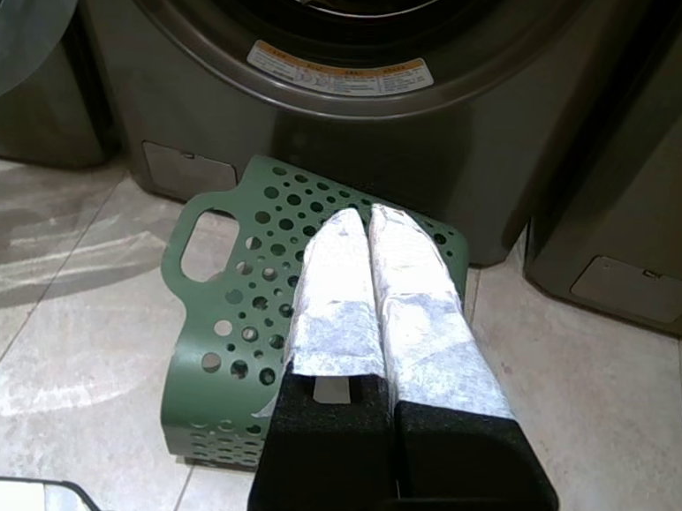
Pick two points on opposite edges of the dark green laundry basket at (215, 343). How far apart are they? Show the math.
Real span ≈ 38.5 cm
Edges: (168, 447), (297, 168)
Span in the image = √((297 − 168)² + (447 − 168)²) = 307 px
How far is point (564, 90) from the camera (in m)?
0.681
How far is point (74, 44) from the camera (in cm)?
85.3
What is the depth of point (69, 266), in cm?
95.7
